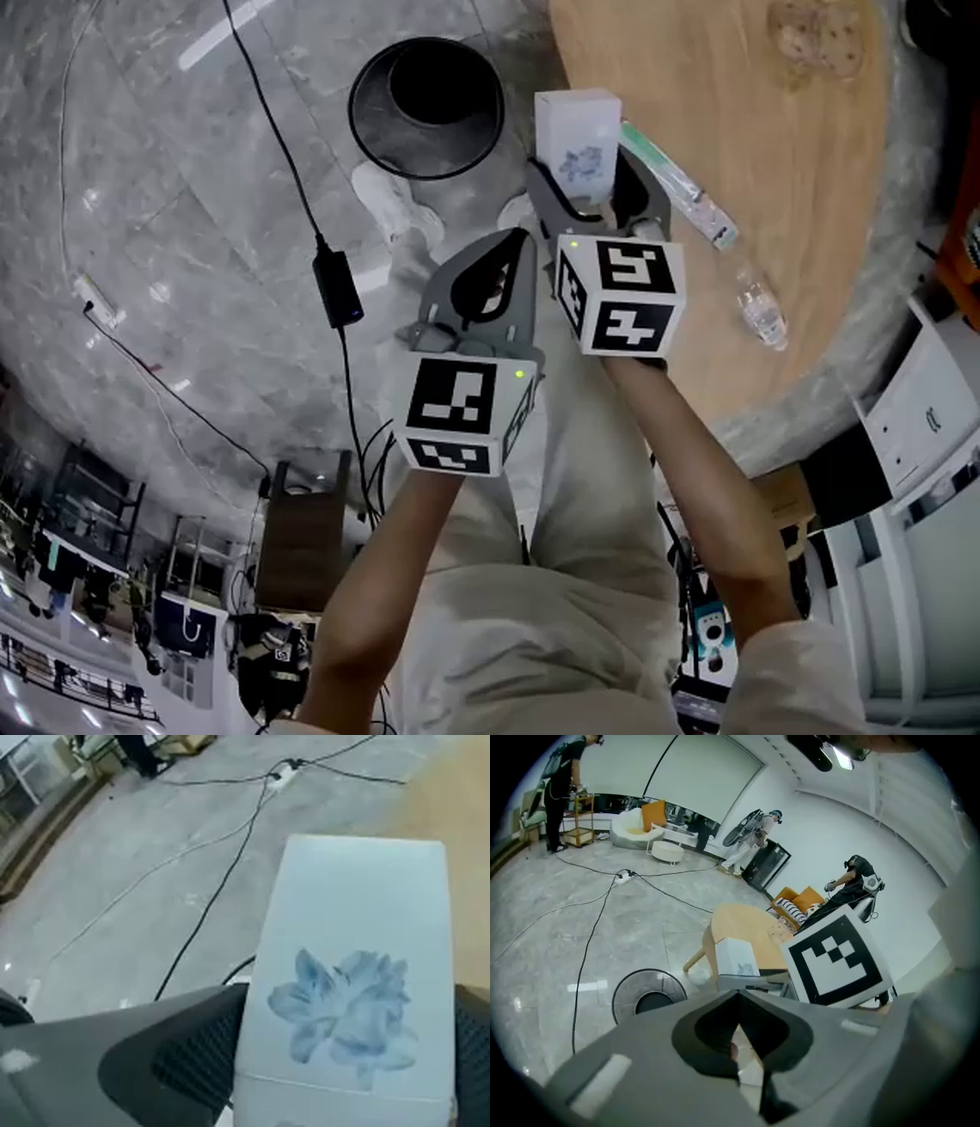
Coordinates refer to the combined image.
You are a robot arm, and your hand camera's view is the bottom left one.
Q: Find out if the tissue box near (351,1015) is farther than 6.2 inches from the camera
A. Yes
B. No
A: B
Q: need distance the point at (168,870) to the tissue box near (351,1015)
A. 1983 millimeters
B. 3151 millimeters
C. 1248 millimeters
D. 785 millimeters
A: C
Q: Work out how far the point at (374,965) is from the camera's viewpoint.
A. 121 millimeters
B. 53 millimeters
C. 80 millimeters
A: C
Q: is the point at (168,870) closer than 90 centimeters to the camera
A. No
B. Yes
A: A
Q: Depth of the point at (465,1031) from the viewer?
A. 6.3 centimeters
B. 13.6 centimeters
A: A
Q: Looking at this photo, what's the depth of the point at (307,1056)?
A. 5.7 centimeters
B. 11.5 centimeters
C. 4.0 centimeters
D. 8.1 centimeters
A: D
